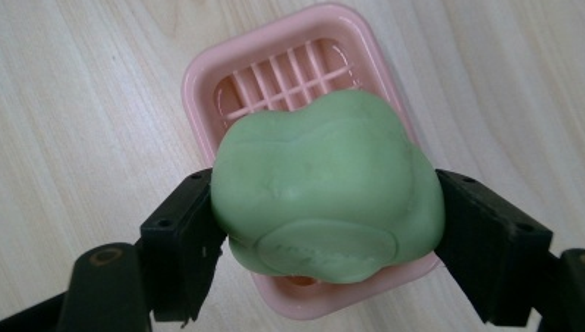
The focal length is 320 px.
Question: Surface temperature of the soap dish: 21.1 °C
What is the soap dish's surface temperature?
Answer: 21.1 °C

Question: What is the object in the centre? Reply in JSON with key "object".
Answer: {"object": "green soap"}

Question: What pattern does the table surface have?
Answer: It has a pale wood-grain pattern.

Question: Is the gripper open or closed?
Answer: Partly open, around an object

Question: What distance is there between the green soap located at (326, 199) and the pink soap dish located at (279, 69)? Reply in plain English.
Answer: From the green soap located at (326, 199) to the pink soap dish located at (279, 69) it is 9.1 cm.

